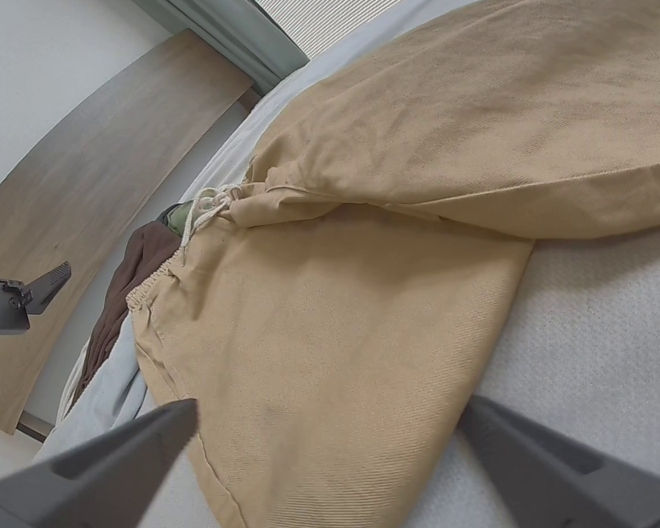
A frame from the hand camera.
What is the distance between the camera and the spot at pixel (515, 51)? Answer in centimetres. 9.0 cm.
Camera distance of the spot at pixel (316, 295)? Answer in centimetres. 15.2 cm.
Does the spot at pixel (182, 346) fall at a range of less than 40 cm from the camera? Yes.
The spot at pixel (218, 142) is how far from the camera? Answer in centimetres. 106.3 cm.
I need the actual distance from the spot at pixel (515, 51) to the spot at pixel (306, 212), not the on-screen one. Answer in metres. 0.130 m.
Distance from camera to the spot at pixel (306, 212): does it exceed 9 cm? Yes.
